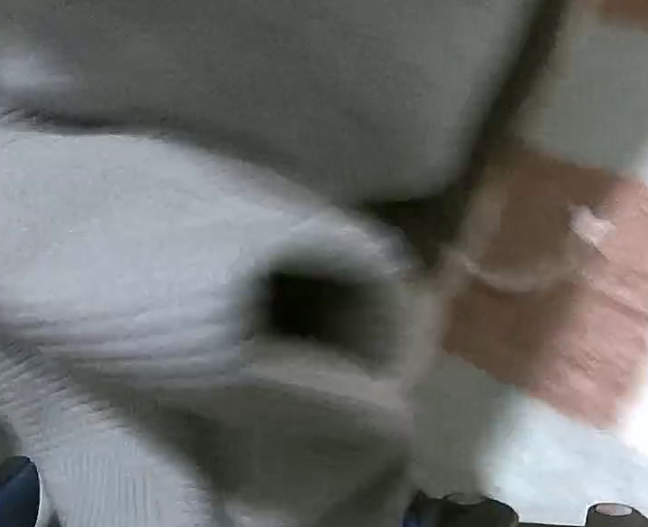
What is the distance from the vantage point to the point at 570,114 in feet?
0.668

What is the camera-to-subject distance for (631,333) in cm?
16.5

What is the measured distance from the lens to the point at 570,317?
0.172 meters

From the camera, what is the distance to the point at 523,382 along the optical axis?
170 mm

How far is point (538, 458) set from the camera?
15.8cm

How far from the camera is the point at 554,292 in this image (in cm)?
17.7

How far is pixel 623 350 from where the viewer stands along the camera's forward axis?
0.537 feet

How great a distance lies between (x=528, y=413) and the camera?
0.165 meters

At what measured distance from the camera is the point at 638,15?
8.34 inches
